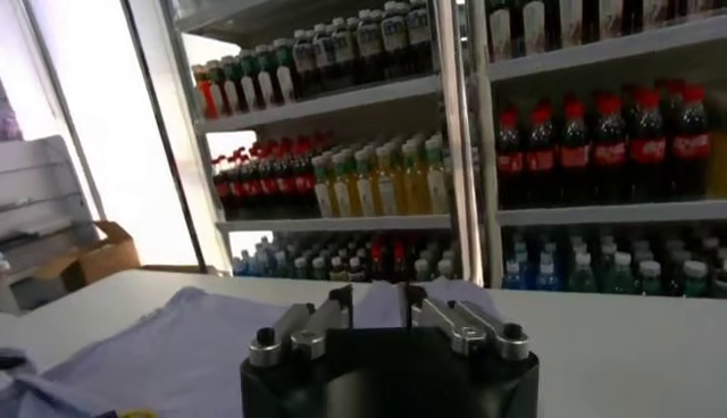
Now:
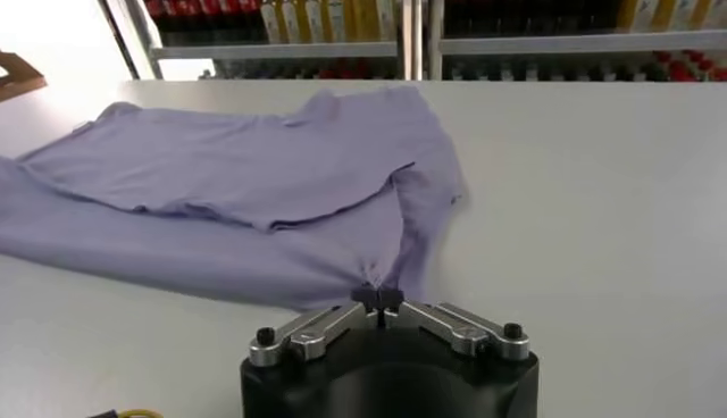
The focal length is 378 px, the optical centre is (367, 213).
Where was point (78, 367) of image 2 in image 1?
out of view
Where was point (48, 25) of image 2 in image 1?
[146, 199]
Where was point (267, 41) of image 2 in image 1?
[321, 215]
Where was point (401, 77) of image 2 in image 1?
[457, 248]
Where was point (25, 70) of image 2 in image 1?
[120, 234]
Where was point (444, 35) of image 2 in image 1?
[501, 207]
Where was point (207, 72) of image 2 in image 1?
[265, 239]
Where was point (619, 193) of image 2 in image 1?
out of view
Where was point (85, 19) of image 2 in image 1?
[175, 193]
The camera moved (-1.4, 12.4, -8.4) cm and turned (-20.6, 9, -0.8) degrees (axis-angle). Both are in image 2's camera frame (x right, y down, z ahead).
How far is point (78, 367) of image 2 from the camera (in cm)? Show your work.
In image 1: out of view, so can't triangulate
Depth by eye ~ 24.4 cm
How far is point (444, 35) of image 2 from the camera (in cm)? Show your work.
In image 1: (501, 207)
Lens distortion: small
Corrected for the turn = (501, 207) rotated by (20.6, -9, 0.8) degrees = (445, 69)
Parallax in y = 69 - 35 = 34 px
Pixels from centre = 69 - 213 = -144 px
Depth = (focal length * move down - pixels from centre * move ahead) / parallax = (378 * 12.4 - (-144) * (-8.4)) / 34 = (4687.2 - 1209.6) / 34 = 3477.6 / 34 = 102.3 cm
